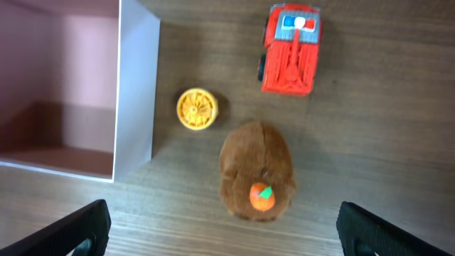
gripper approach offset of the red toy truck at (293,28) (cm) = 17
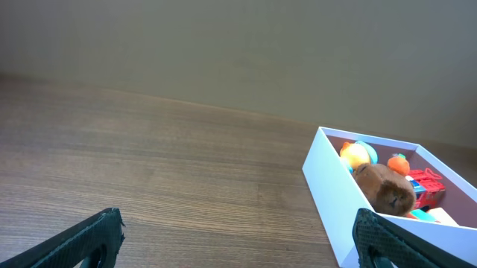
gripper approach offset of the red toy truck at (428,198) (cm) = 20
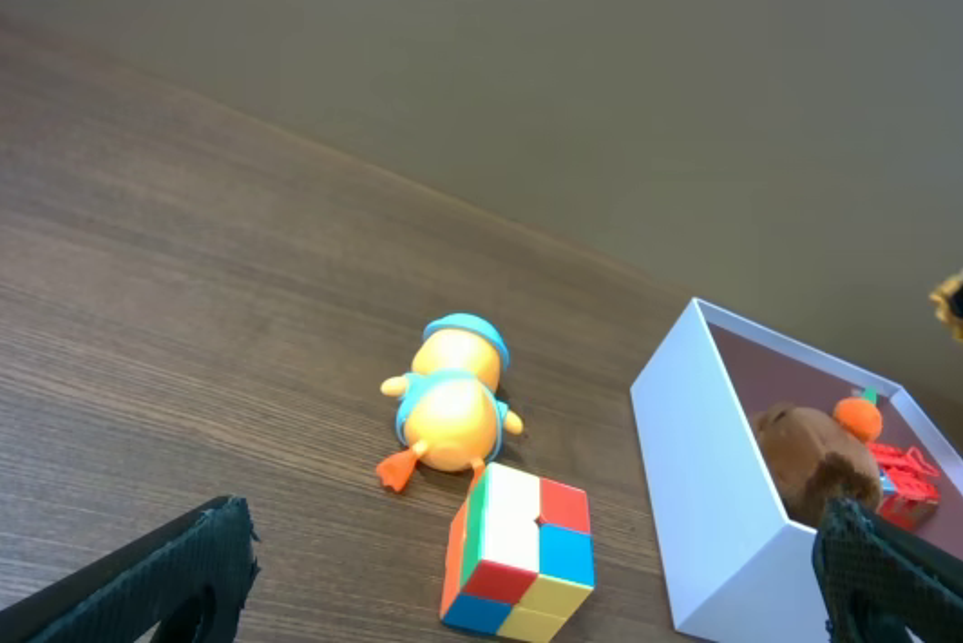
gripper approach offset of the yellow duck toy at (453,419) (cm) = 17
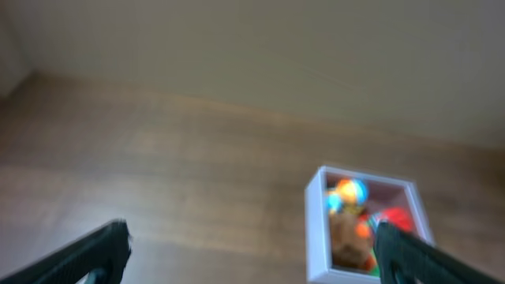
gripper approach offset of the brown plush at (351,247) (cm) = 21
